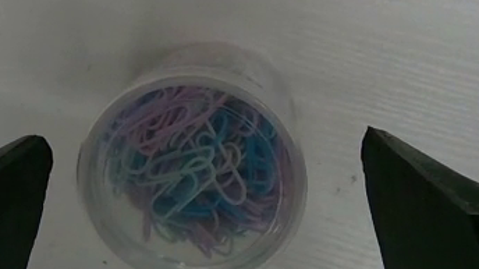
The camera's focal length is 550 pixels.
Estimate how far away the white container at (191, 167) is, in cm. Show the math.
Real size ≈ 5.6 cm
Opposite edges: (125, 91), (281, 247)
Size in the image = √((281 − 125)² + (247 − 91)²) = 221 px
Depth = focal length × real size / size in the image = 550 × 5.6 / 221 = 13.9 cm
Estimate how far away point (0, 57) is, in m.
0.188
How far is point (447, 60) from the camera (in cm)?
17.9
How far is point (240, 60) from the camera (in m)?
0.182
